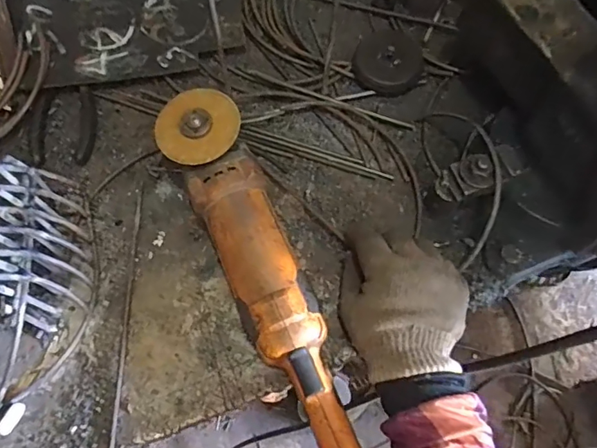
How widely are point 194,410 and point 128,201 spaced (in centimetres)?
22.3

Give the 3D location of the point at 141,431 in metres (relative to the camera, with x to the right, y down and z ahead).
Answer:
(-0.133, 0.175, 0.410)

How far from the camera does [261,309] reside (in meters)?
0.389

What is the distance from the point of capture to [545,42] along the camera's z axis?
41.3 centimetres

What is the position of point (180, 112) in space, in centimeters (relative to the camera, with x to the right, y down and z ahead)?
(-10.8, -10.2, 44.3)

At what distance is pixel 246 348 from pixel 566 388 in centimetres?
113.9

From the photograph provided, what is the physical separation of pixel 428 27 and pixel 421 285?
0.358 m

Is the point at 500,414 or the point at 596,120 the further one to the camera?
the point at 500,414

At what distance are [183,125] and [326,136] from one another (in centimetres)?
17.0

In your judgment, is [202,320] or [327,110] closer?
[202,320]

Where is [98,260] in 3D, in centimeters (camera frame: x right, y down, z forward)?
(-19.8, 3.6, 47.9)

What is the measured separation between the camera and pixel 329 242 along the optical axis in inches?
19.14

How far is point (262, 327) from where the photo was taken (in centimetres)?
38.9

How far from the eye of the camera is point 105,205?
0.507 meters

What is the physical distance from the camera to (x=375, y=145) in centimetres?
53.2

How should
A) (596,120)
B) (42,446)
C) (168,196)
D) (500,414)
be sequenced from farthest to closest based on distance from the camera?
(500,414)
(168,196)
(42,446)
(596,120)

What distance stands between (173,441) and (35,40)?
100.1 cm

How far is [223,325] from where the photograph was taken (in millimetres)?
453

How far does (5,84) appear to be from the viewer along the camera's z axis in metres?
0.533

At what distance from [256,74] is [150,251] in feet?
0.780

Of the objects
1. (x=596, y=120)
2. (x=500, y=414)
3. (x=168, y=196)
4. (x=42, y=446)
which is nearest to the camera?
(x=596, y=120)

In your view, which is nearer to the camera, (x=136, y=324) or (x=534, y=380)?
(x=136, y=324)

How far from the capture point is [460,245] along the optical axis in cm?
47.8
